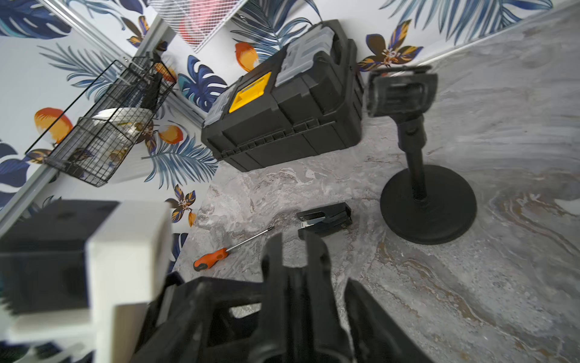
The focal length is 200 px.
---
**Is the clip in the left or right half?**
right

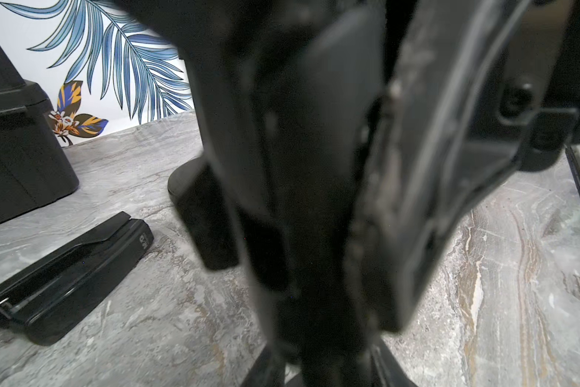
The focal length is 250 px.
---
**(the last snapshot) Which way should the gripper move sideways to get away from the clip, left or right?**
right

